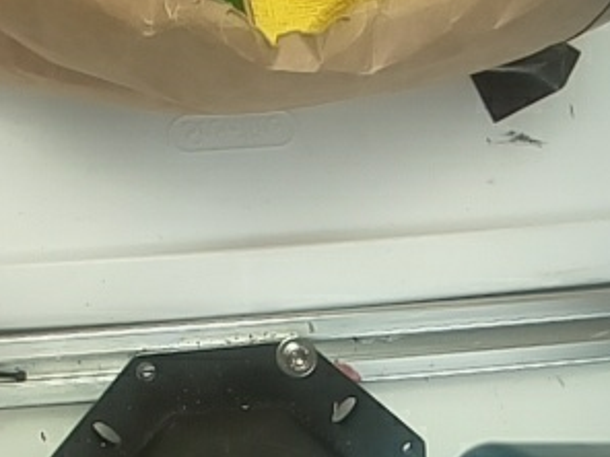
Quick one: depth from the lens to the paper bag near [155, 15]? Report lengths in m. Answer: 0.170
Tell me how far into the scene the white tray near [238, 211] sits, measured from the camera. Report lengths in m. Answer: 0.296
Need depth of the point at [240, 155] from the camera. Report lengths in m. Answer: 0.297
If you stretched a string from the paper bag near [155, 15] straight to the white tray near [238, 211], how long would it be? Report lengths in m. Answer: 0.135
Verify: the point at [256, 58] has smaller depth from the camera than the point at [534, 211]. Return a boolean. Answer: true
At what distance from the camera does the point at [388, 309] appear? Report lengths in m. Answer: 0.305
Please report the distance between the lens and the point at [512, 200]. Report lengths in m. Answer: 0.316
